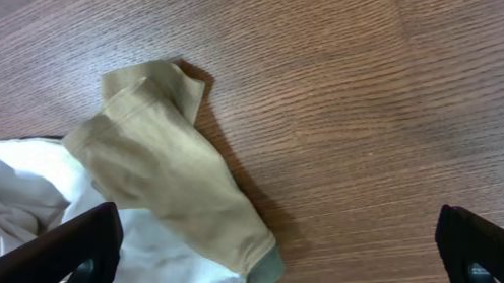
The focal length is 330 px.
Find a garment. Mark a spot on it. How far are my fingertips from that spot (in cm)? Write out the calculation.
Where the fingertips would meet: at (285, 220), depth ≈ 9.5 cm
Garment: at (154, 165), depth ≈ 20.7 cm
Forward = object depth - fingertip depth = 20.7 - 9.5 = 11.2 cm
Right of the fingertips ≈ -8.3 cm
Down from the fingertips ≈ 0.7 cm
Total distance = √(forward² + right² + down²) = √(11.2² + (-8.3)² + 0.7²) = 14.0 cm
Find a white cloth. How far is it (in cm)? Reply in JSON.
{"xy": [28, 188], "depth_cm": 24.8}
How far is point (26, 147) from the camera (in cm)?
23.9
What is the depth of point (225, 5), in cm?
19.6
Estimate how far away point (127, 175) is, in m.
0.209
